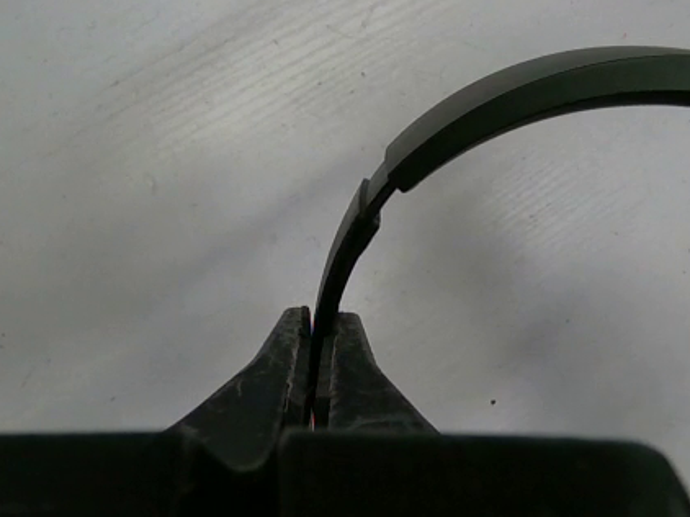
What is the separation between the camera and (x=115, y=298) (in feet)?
0.862

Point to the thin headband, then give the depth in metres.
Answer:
[574,85], 0.105 metres

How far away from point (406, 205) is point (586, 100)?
17.6 cm

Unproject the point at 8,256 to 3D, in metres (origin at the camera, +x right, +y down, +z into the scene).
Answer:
(-0.133, -0.001, 0.253)

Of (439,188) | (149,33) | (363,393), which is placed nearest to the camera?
(363,393)

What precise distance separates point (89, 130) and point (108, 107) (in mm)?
12

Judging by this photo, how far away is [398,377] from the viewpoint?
291 mm

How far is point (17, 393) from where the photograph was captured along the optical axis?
26.1cm

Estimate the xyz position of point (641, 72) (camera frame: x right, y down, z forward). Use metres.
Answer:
(0.049, -0.030, 0.104)

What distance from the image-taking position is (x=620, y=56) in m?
0.106

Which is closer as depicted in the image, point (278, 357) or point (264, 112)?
point (278, 357)

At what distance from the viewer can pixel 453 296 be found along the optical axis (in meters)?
0.291

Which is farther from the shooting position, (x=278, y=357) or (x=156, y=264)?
(x=156, y=264)

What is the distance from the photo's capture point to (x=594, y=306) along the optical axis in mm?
305

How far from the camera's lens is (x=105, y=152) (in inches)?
9.99

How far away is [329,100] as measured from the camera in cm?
26.7

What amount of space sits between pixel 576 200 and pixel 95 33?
0.712ft

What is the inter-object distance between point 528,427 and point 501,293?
0.225ft
